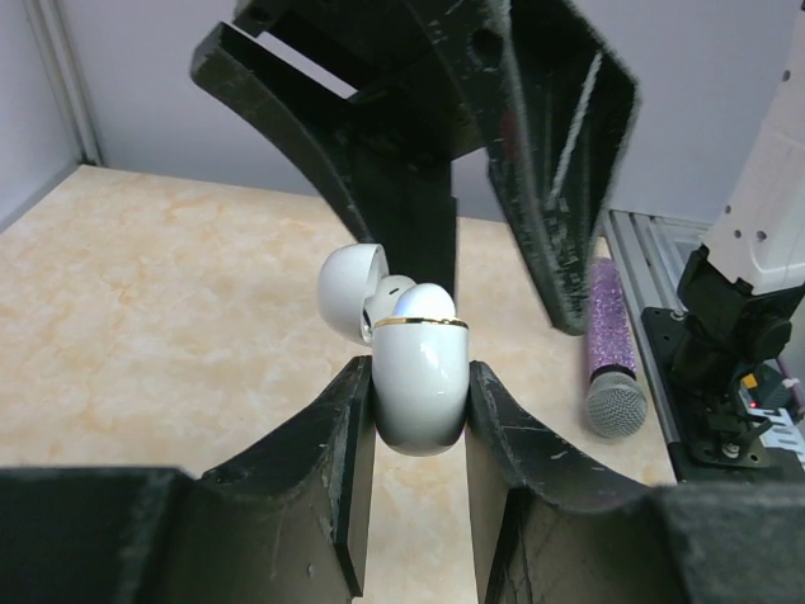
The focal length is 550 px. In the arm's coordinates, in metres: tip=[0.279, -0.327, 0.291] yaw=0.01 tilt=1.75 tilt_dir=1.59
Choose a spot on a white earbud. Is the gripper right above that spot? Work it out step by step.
White earbud: at (391, 314)
Where the gripper would land: (417, 375)
Error right in the picture ≈ -0.007 m
Error up in the picture ≈ -0.006 m, after correcting for the viewing angle (in raw pixels, the point is above the landing spot)
Picture right, in the arm's axes = (cos(yaw), sin(yaw)) = (cos(0.01), sin(0.01)) = (1.000, 0.010)
Picture up, in the arm's axes = (-sin(yaw), cos(yaw)) = (-0.010, 1.000)
Move = error right × picture right + error up × picture up = -0.007 × (1.000, 0.010) + (-0.006) × (-0.010, 1.000) = (-0.007, -0.006) m
Goal = tip + move = (0.279, -0.327) + (-0.007, -0.006) = (0.272, -0.333) m
Length of the move = √((-0.007)² + (-0.006)²) = 0.009 m
Lined up (within 0.02 m)? 0.009 < 0.02, so yes
